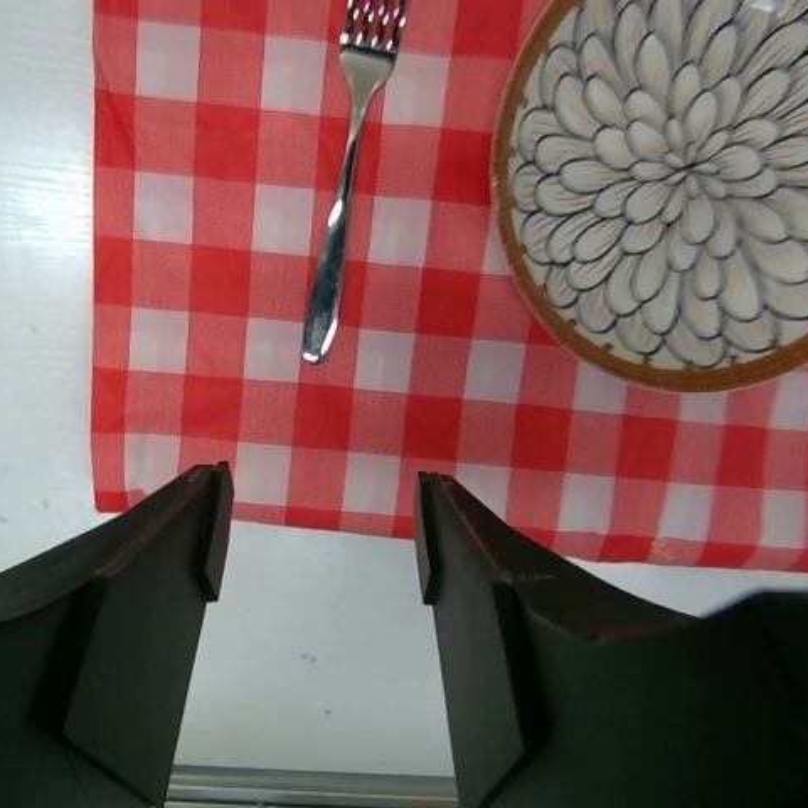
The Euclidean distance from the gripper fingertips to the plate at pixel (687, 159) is 10.6 in.
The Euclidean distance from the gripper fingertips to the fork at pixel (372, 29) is 9.5 in.
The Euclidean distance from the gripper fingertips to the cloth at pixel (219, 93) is 9.1 in.
